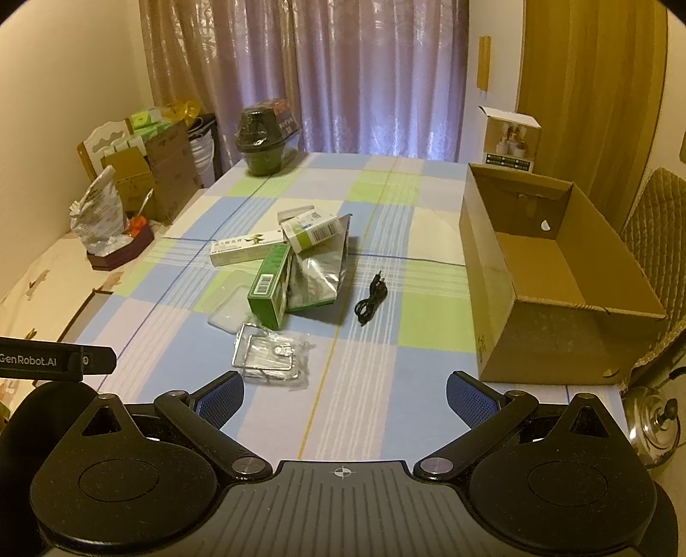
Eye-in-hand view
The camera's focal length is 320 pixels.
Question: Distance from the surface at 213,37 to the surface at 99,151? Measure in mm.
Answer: My estimate is 867 millimeters.

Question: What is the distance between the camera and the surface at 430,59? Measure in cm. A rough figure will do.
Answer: 119 centimeters from the camera.

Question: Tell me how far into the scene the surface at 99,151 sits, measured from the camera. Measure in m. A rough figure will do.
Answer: It's about 1.08 meters away.

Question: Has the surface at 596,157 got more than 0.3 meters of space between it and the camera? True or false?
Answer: true

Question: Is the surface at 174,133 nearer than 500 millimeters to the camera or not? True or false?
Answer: false

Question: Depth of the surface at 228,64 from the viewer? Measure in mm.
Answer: 1334 millimeters from the camera.

